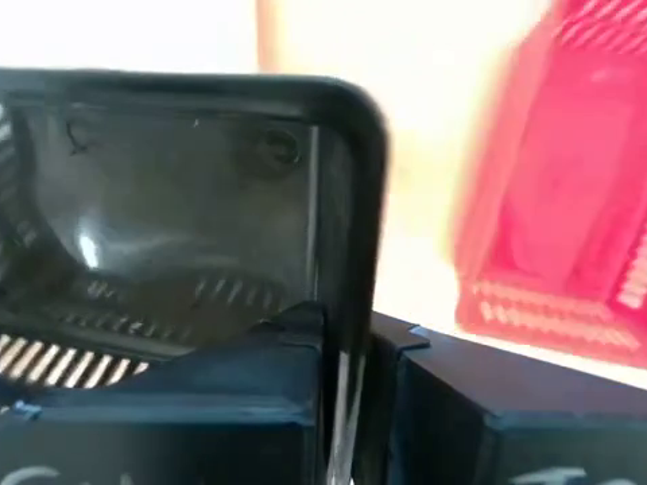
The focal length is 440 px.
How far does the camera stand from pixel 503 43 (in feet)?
0.805

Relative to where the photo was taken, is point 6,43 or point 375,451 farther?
point 6,43

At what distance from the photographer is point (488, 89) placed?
0.251 metres

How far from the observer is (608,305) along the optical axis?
0.271 metres

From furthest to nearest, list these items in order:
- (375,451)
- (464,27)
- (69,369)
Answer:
(464,27) > (69,369) > (375,451)

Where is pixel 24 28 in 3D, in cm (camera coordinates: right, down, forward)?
(-15.6, -11.2, 21.4)

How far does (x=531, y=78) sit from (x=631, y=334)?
16.0 centimetres

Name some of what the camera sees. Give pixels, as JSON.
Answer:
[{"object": "black basket", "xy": [108, 256]}]

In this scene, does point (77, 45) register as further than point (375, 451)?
Yes

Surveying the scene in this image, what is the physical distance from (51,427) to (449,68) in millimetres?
261

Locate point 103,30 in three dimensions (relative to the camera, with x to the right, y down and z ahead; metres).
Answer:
(-0.111, -0.107, 0.211)

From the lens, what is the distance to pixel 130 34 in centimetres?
21.1

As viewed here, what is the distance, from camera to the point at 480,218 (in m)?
0.266

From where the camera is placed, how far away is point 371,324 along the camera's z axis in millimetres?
83

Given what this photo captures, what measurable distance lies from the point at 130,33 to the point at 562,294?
282 millimetres

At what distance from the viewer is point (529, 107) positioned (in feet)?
0.818

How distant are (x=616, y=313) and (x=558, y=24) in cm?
16.6

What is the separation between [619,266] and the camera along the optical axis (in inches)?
10.44
